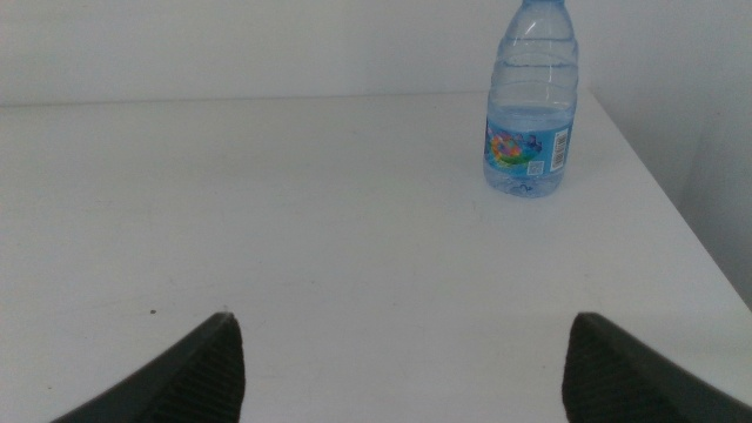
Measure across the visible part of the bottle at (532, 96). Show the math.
Actual size ≈ 6.3 cm
Edges: (489, 94), (576, 100)
Size in pixels = √((576 - 489)² + (100 - 94)²) = 87 px
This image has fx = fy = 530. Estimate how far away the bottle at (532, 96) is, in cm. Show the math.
Depth = focal length · actual size / size in pixels = 530 · 6.3 / 87 = 38.4 cm
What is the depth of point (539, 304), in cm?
34.0
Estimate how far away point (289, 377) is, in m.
0.302
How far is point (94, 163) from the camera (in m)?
0.504
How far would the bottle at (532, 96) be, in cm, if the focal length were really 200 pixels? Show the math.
Depth = focal length · actual size / size in pixels = 200 · 6.3 / 87 = 14.5 cm
